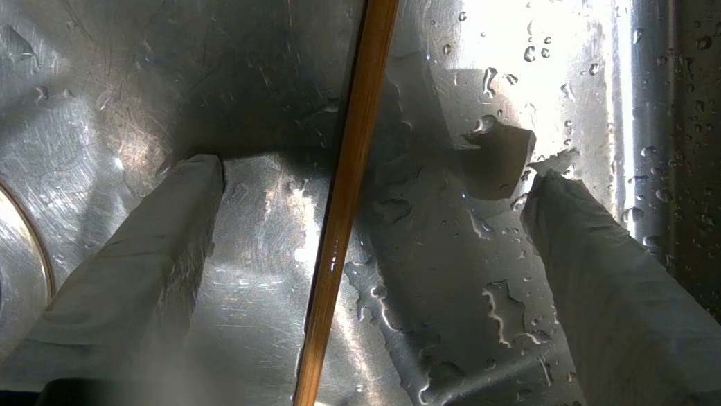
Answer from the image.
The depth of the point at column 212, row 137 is 4.9 in.
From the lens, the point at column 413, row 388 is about 7.0 in away.
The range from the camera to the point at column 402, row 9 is 4.7 in.
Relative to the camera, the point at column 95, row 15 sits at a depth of 4.2 in.
